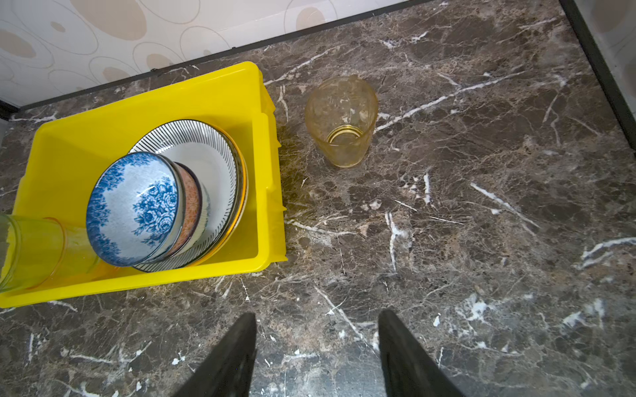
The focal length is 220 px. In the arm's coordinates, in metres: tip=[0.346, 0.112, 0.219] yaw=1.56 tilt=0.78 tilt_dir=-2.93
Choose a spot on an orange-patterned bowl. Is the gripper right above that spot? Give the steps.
Orange-patterned bowl: at (190, 202)
Going straight down, the gripper lands at: (350, 285)
Offset right in the picture ≈ -0.161 m
Offset up in the picture ≈ 0.086 m
Picture right, in the arm's axes = (cos(yaw), sin(yaw)) = (cos(1.56), sin(1.56)) = (0.011, 1.000)
Picture up, in the arm's axes = (-sin(yaw), cos(yaw)) = (-1.000, 0.011)
Move = offset right * picture right + offset up * picture up = -0.161 * (0.011, 1.000) + 0.086 * (-1.000, 0.011) = (-0.088, -0.160) m
New position = tip + move = (0.346, 0.112) + (-0.088, -0.160) = (0.258, -0.048) m
Length of the move = sqrt((-0.088)^2 + (-0.160)^2) = 0.183 m
Lined up (within 0.02 m)? 0.183 >= 0.02, so no
